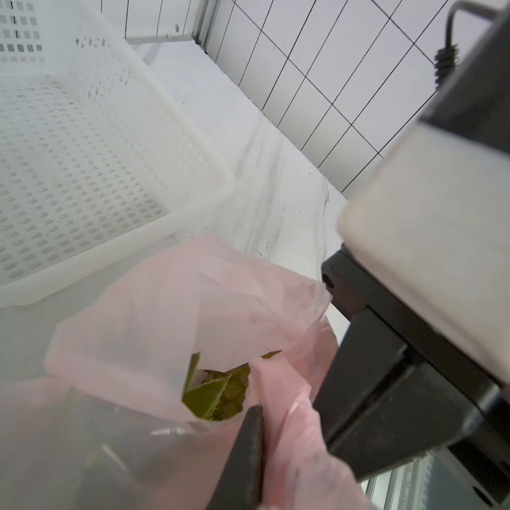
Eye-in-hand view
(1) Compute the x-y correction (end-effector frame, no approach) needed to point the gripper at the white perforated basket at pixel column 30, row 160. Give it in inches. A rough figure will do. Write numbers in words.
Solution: left: eleven inches / up: one inch
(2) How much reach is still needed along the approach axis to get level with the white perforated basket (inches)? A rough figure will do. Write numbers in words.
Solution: eleven inches
